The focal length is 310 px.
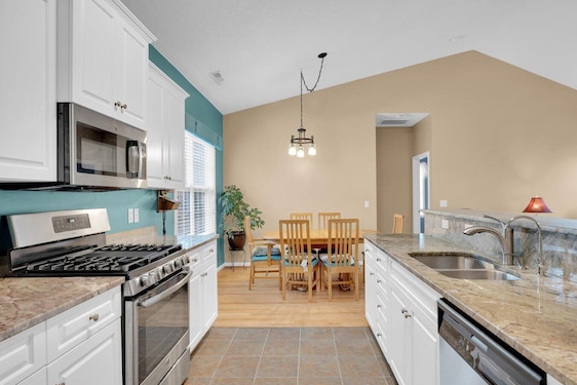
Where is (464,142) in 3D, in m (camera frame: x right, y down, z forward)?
(3.13, -0.89, 5.44)

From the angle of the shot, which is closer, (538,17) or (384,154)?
(538,17)

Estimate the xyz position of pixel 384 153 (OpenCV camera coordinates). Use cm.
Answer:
(196, -79, 631)

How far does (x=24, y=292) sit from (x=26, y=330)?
37cm

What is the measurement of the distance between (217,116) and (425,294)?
15.4ft

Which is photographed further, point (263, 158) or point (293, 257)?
point (263, 158)

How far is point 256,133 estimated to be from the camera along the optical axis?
5.68 meters

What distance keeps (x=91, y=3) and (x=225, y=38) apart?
1647mm

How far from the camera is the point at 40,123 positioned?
140 cm

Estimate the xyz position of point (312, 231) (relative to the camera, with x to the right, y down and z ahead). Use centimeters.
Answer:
(34, 54, 432)

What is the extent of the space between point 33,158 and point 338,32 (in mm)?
3205

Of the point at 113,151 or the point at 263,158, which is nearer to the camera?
the point at 113,151

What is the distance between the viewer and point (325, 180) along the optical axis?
5616 millimetres

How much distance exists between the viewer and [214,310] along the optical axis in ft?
9.53

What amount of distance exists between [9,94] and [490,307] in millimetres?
1927

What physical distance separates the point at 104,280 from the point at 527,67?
21.6 feet

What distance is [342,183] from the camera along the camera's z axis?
559 cm

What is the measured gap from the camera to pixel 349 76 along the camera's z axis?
5.26 m

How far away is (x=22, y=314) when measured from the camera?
103 cm

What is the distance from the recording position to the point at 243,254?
18.6 feet

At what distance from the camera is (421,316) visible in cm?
147

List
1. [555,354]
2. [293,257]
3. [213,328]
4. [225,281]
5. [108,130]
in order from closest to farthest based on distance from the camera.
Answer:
1. [555,354]
2. [108,130]
3. [213,328]
4. [293,257]
5. [225,281]

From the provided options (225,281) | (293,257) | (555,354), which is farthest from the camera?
(225,281)
